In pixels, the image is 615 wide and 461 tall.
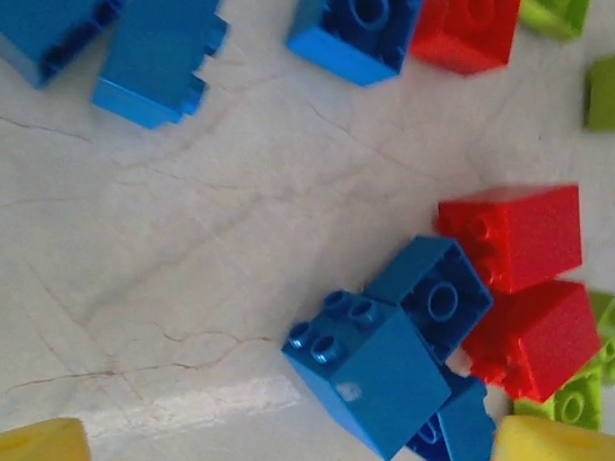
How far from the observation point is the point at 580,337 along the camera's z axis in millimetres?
188

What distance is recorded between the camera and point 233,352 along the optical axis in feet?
0.513

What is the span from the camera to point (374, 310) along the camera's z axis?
147 mm

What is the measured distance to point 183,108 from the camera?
0.116 metres

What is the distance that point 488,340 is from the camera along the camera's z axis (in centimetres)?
18.6

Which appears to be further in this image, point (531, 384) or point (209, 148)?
point (531, 384)

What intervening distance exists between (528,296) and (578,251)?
2.4 centimetres

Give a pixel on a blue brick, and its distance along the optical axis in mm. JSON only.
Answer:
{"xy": [375, 375], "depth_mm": 144}

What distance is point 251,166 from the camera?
0.511 ft

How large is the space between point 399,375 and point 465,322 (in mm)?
38

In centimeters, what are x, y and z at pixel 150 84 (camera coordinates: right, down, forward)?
(-3.5, -3.3, 11.0)

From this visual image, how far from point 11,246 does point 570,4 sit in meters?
0.218

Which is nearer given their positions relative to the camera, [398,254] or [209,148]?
[209,148]

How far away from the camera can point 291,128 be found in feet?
0.529

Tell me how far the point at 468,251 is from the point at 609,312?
89 millimetres

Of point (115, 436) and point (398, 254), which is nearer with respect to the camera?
point (115, 436)

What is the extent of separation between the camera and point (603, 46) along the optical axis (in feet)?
0.756

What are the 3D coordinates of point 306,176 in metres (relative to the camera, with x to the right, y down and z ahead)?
(0.000, -0.018, 0.165)
